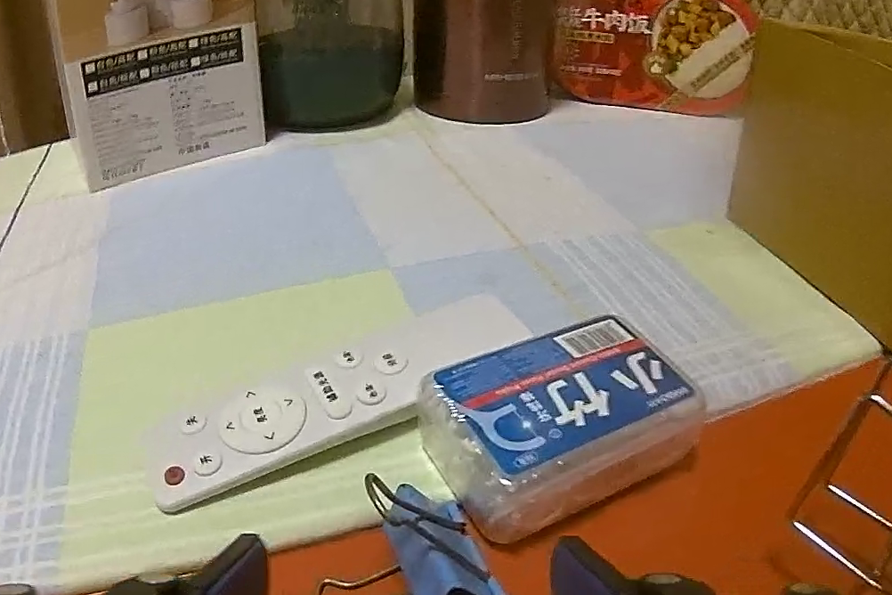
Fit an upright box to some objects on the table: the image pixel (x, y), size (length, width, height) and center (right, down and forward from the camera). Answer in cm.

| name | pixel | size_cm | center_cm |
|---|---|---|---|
| clear plastic box | [527, 436] | [8.2, 5.2, 3.2] | [3.7, 4.3, 21.0] |

